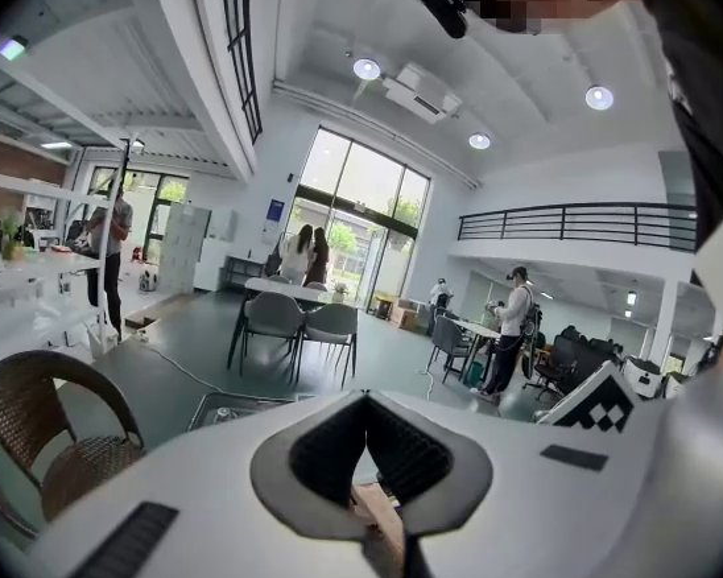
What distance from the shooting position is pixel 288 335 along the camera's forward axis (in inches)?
63.24

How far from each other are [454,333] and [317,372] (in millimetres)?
1602

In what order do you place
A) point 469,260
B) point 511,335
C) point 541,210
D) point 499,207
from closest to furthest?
point 511,335 → point 541,210 → point 499,207 → point 469,260

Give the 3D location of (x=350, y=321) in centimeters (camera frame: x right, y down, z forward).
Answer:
(-9.5, 27.5, 167.1)

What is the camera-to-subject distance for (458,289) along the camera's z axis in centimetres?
583.5

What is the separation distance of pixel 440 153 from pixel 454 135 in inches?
30.82

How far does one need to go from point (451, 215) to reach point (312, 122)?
4.62 meters

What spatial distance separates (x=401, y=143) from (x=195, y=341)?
5.83 metres

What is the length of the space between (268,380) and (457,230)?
6044 millimetres

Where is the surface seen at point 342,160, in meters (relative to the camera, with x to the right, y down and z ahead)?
(-0.501, -3.331, 4.630)

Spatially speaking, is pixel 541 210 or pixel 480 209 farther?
pixel 480 209

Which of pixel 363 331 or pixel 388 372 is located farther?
pixel 363 331

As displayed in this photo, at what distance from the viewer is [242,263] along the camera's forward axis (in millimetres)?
3937

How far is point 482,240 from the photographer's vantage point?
184.35 inches

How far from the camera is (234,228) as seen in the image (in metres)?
3.87

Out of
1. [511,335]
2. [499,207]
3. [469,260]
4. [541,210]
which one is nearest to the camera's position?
[511,335]

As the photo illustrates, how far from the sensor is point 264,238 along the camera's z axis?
412.7 centimetres

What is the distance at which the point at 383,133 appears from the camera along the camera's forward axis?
431.0 cm

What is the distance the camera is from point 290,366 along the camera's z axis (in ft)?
6.15

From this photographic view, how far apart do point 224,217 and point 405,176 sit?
4.74 m

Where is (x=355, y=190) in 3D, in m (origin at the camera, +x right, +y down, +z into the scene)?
(-0.158, -2.548, 4.851)

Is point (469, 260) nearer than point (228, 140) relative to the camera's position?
No

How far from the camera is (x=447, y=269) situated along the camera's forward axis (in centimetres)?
563.3
